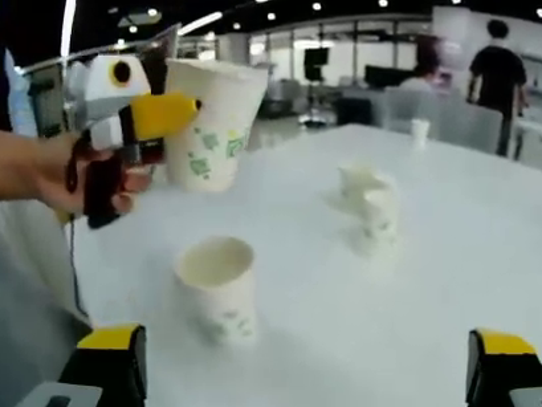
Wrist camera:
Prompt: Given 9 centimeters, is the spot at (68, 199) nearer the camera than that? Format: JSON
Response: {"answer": false}

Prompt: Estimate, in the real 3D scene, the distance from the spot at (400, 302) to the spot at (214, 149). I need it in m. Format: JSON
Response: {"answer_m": 0.265}

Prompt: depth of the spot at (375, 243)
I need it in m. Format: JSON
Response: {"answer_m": 0.361}

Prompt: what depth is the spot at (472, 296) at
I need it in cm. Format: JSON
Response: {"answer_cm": 27.1}

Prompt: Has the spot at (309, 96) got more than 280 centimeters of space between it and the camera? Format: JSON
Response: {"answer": true}

